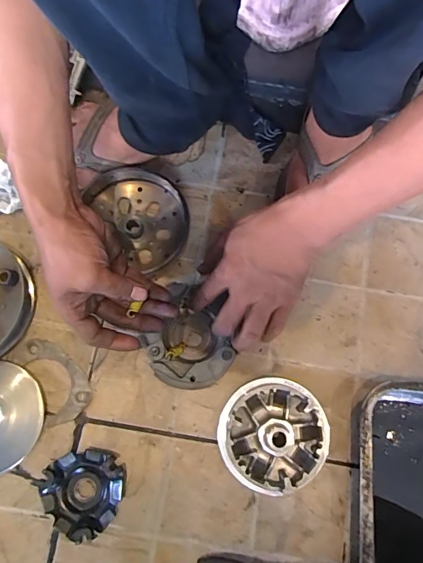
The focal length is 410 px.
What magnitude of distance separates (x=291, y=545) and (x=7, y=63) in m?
0.51

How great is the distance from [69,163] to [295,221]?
0.21m

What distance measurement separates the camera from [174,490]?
445 millimetres

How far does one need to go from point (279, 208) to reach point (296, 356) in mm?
190

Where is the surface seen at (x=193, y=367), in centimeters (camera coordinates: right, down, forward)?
(-2.0, 9.5, 45.0)

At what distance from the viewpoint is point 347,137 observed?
0.47 m

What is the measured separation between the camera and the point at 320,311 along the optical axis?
498mm

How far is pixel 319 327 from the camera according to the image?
0.49 metres

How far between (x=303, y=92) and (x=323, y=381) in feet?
1.22

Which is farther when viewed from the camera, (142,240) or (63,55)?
(142,240)

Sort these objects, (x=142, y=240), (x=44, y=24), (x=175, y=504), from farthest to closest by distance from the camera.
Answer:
(x=142, y=240), (x=175, y=504), (x=44, y=24)

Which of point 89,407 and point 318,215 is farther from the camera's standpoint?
point 89,407

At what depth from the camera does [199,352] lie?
1.571ft

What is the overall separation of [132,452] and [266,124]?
43.3cm

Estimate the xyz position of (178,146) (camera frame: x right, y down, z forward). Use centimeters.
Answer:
(-4.0, -16.5, 50.0)

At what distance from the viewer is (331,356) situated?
483 mm

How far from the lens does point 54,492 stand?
432 millimetres

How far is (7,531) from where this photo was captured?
1.424 feet

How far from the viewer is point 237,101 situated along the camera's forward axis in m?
0.52

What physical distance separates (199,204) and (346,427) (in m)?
0.32

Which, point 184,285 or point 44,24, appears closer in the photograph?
point 44,24

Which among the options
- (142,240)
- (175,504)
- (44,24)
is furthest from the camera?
(142,240)

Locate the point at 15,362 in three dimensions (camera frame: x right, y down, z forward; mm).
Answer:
(-226, 93, 473)
